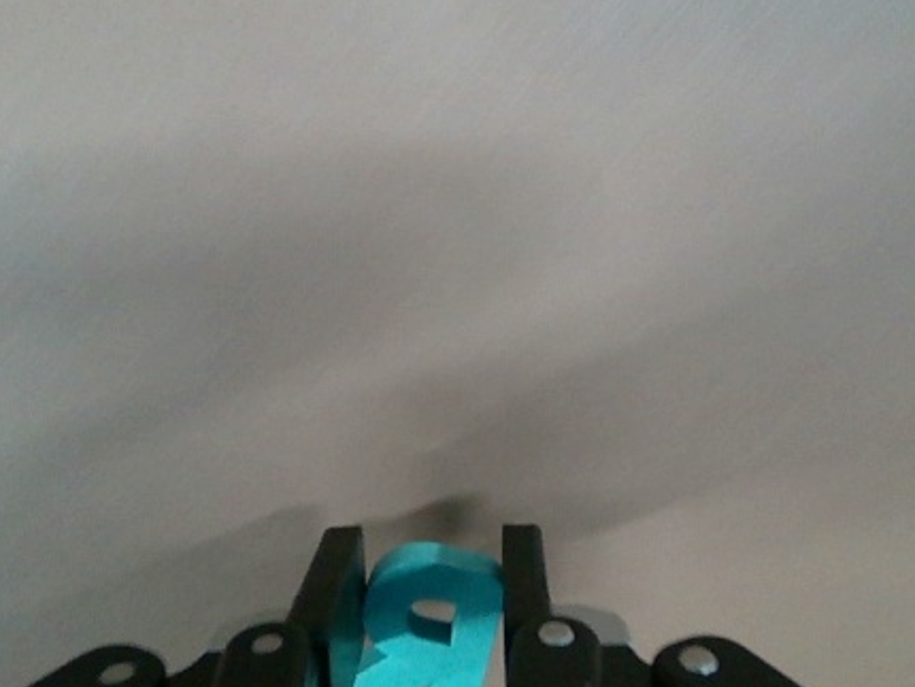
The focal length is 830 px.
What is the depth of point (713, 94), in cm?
16.8
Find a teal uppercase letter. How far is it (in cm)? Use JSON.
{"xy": [426, 656], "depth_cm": 14.3}
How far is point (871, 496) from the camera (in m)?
0.189
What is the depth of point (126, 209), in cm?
16.1
